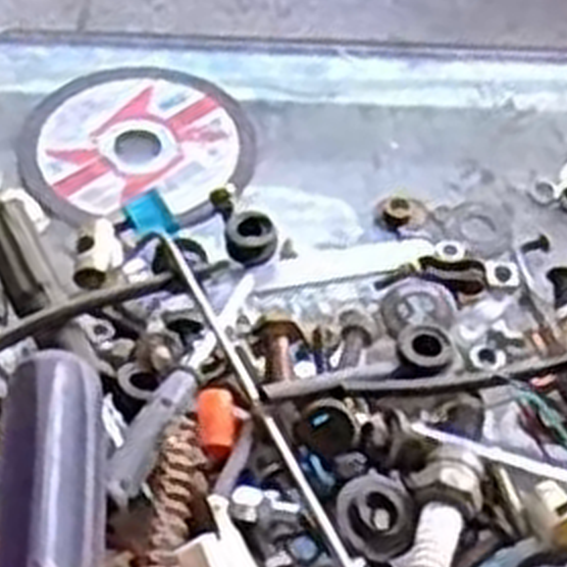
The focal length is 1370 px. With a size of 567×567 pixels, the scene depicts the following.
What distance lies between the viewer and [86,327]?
0.40 meters

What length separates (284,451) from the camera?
360 mm

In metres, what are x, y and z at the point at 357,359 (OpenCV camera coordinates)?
(0.021, 0.022, 0.393)

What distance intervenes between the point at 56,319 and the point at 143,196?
0.06m

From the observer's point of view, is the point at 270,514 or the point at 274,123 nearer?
the point at 270,514

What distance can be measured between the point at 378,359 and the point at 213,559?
0.292 ft

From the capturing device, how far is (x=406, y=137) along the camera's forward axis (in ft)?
1.51

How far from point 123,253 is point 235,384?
0.06m

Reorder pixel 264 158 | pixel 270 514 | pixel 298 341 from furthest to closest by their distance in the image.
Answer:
1. pixel 264 158
2. pixel 298 341
3. pixel 270 514

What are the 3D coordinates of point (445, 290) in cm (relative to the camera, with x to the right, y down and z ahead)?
(4.7, 0.2, 40.9)

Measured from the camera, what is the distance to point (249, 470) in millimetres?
357

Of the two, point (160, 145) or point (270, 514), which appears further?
point (160, 145)

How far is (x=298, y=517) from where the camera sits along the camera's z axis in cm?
35.1

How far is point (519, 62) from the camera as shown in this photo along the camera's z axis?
486mm

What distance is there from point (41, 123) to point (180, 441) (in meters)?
0.15

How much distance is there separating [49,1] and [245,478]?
6.008 feet

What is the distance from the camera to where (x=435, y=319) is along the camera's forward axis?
403 mm

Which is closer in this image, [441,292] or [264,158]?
[441,292]

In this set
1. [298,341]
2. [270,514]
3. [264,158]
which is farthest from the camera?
[264,158]

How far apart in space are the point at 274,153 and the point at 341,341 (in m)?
0.09

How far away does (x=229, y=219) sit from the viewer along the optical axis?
424 mm

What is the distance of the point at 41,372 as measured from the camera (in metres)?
0.33

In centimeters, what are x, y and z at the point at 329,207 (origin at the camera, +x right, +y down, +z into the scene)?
(1.4, -2.4, 43.7)
